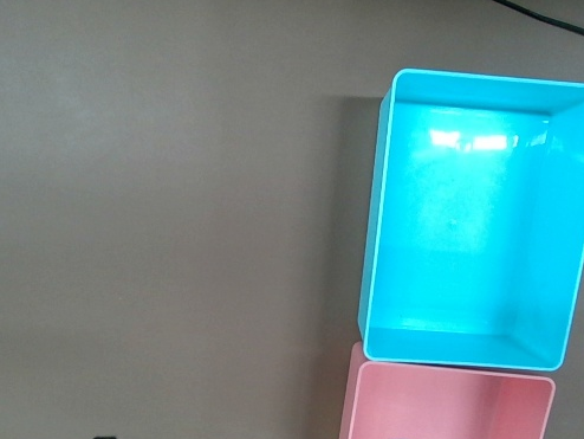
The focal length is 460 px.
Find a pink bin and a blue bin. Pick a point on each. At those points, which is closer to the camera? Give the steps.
Pink bin: pixel (474, 424), depth ≈ 66.2 cm
Blue bin: pixel (490, 162), depth ≈ 59.0 cm
Depths: 59.0 < 66.2
Closer: blue bin
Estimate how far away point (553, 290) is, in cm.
55.6
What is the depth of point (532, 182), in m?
0.596
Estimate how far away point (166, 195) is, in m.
0.590
